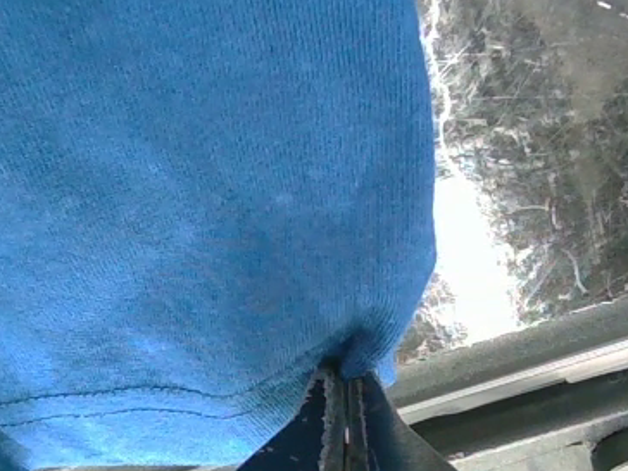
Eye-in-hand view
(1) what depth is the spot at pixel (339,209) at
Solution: 12 cm
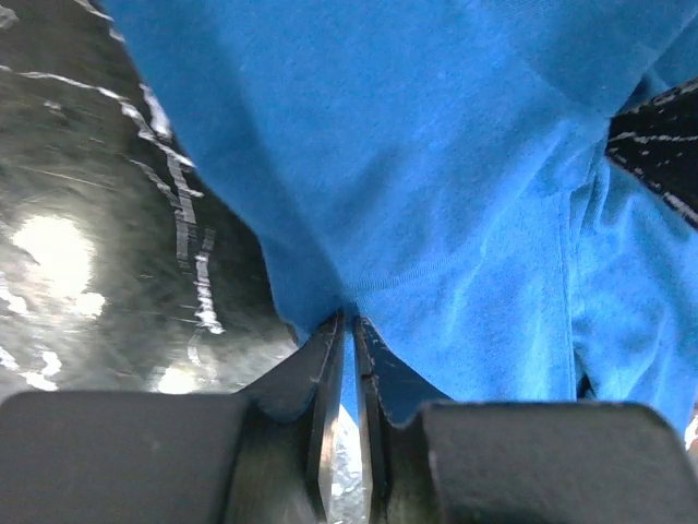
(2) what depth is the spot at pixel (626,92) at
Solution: 14 cm
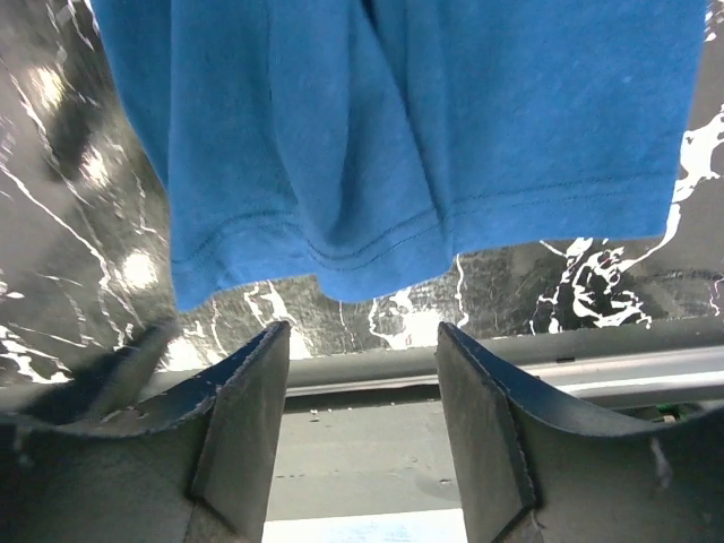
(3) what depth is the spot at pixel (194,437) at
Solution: 7 cm
